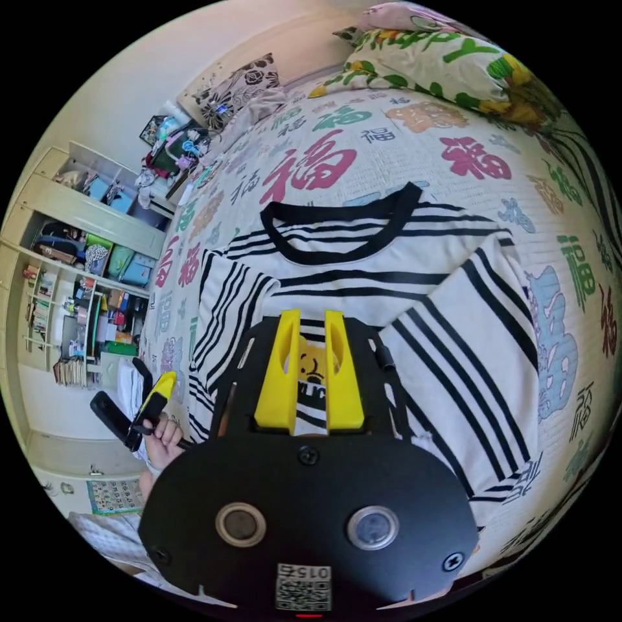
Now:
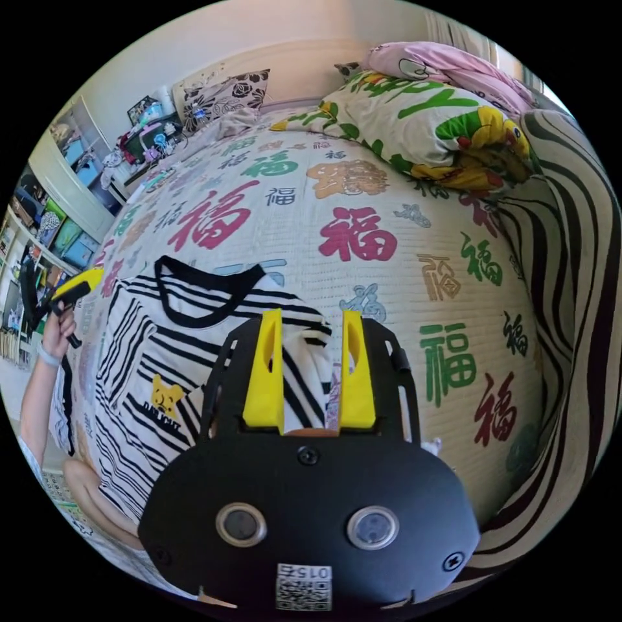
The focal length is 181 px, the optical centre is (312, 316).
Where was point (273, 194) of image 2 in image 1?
[368, 134]
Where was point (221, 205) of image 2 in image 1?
[312, 154]
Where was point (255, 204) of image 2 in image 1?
[354, 144]
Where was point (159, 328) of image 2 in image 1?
[284, 281]
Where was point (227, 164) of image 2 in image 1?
[286, 131]
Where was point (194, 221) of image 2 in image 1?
[284, 176]
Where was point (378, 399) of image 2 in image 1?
on the gripper
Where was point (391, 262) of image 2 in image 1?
[514, 181]
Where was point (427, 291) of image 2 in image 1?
[547, 206]
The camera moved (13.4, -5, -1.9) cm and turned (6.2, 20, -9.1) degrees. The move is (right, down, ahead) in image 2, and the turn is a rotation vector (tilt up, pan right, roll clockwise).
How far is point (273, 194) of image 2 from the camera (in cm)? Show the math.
In image 1: (368, 134)
Lens distortion: too large to triangulate
Depth ≈ 29.8 cm
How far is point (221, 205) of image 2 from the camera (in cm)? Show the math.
In image 1: (312, 154)
Lens distortion: too large to triangulate
Depth ≈ 30.7 cm
